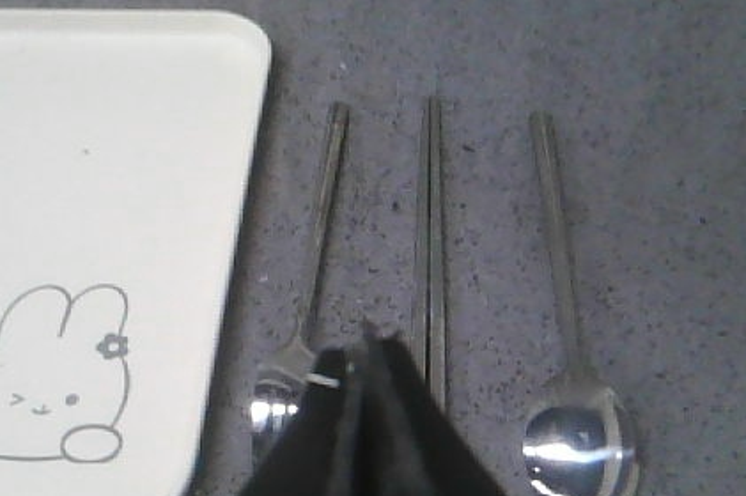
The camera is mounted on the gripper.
How far does the TCP still need to travel forward to reach the level of the slim metal utensil handle at (x=544, y=140)?
=> approx. 26.7 centimeters
In the approach direction, what's the distance between the fingertips and the tray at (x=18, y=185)?
=> approx. 25.6 centimeters
Lining up with the spoon at (x=580, y=434) — what's the left/right and up/down move for the gripper?
=> 7.3 centimeters to the right; 11.4 centimeters down
Compute the distance along the gripper's forward axis from the finger tips to the spoon at (x=580, y=434).
=> approx. 14.7 centimeters
How far must I translate sideways so my jaws align with the tray?
=> 14.8 centimeters to the left
What's the left-right separation from the fingertips to the slim metal utensil handle at (x=544, y=140)?
=> 8.1 centimeters to the right
